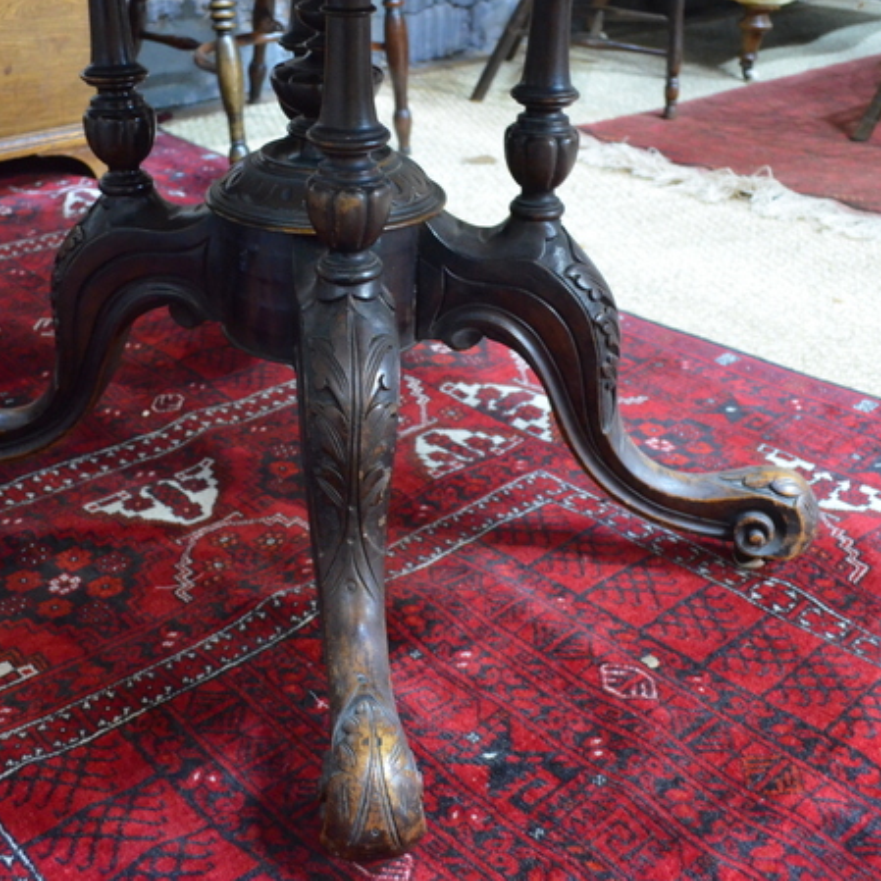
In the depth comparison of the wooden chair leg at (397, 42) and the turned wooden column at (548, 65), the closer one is the turned wooden column.
